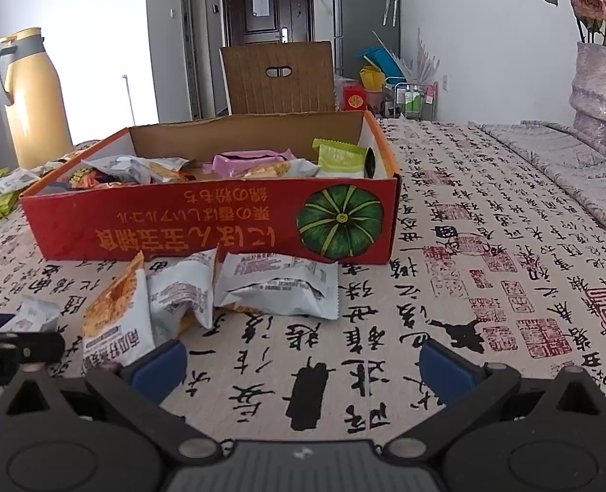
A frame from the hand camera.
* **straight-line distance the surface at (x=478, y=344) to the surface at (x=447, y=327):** 0.9 inches
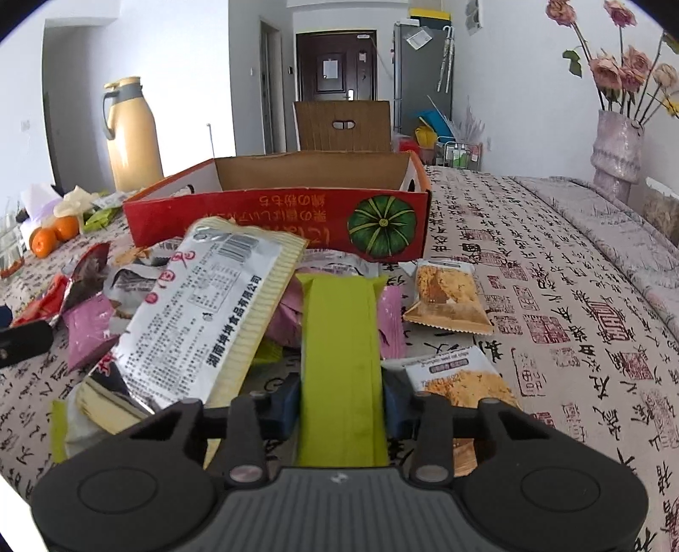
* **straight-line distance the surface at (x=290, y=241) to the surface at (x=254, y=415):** 6.1 inches
